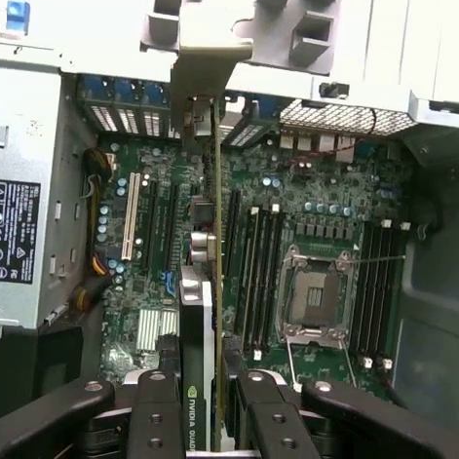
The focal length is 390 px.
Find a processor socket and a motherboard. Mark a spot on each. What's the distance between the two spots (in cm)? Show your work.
Processor socket: pixel (316, 293), depth ≈ 40.0 cm
Motherboard: pixel (316, 212), depth ≈ 39.7 cm
Gap across the image ≈ 8.4 cm
Depth gap = 40.0 − 39.7 = 0.3 cm
Total distance = √(gap across the image² + depth gap²) = √(8.4² + 0.3²) = 8.4 cm
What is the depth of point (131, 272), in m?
0.392
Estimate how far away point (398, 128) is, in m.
0.333
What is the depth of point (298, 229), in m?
0.394
